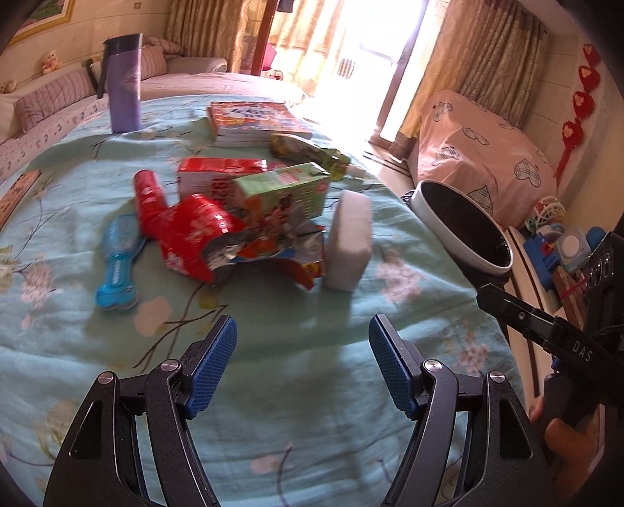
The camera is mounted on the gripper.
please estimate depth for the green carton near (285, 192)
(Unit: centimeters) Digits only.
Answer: 19.3
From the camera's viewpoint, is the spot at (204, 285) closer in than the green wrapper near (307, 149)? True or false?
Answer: True.
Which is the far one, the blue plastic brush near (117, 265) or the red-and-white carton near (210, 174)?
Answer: red-and-white carton
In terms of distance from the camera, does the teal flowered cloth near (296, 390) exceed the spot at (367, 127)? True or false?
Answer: False.
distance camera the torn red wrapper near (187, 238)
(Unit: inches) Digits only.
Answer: 5.8
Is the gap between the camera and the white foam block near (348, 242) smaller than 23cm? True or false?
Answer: True.
